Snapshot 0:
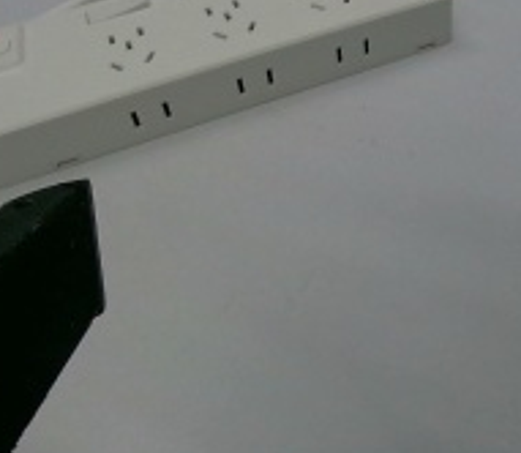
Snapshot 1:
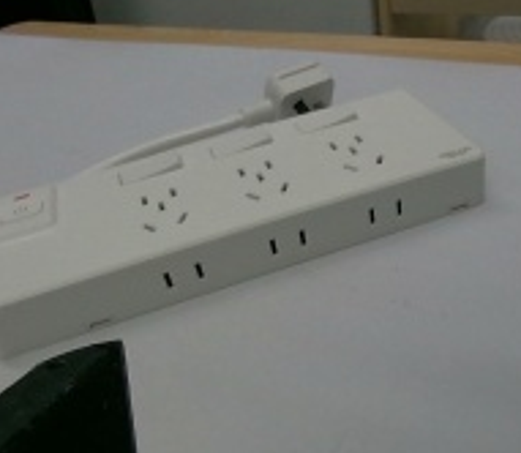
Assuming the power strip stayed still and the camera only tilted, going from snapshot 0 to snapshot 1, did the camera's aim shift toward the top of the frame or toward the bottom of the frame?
toward the top of the frame
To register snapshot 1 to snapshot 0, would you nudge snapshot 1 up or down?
up
